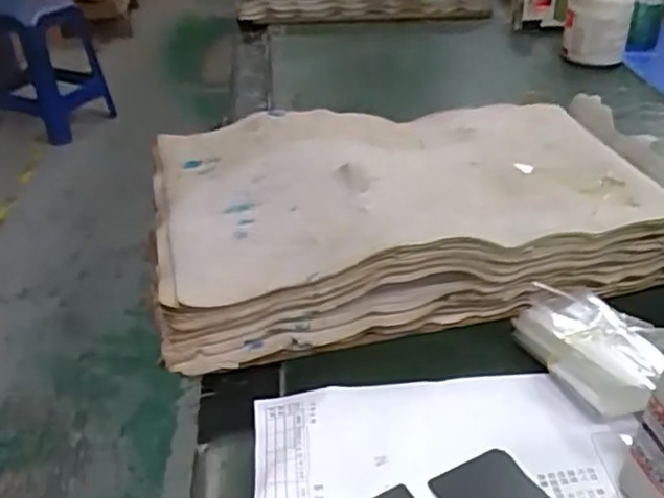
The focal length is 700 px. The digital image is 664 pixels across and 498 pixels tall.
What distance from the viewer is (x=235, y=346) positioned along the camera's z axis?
48.0 cm

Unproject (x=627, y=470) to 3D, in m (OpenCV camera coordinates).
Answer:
(0.180, 0.135, 0.395)

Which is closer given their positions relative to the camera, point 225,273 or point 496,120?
point 225,273

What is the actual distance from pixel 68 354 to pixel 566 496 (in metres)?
1.488

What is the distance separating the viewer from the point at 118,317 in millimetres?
1788

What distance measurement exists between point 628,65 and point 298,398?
2.871 ft

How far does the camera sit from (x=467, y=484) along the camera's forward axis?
400mm

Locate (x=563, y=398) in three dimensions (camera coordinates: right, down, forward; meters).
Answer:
(0.158, 0.102, 0.454)

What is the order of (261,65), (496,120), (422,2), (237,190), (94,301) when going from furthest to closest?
(94,301)
(422,2)
(261,65)
(496,120)
(237,190)

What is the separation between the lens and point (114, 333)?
1742 millimetres

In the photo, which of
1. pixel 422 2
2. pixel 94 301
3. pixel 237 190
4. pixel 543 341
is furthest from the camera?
pixel 94 301

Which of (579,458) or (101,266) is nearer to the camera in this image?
(579,458)

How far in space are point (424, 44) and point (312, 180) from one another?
27.84 inches

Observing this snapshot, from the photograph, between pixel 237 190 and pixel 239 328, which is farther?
pixel 237 190

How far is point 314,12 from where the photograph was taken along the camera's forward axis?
123.8 centimetres

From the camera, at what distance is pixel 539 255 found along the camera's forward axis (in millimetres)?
508

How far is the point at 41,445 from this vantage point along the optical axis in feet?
4.795

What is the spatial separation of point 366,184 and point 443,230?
0.274 feet

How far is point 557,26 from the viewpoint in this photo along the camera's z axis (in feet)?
4.081

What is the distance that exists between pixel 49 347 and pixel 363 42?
3.411ft

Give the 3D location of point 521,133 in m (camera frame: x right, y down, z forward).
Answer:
(0.185, -0.112, 0.670)

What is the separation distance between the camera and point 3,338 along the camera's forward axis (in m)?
1.670

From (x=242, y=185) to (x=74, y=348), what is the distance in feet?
4.247
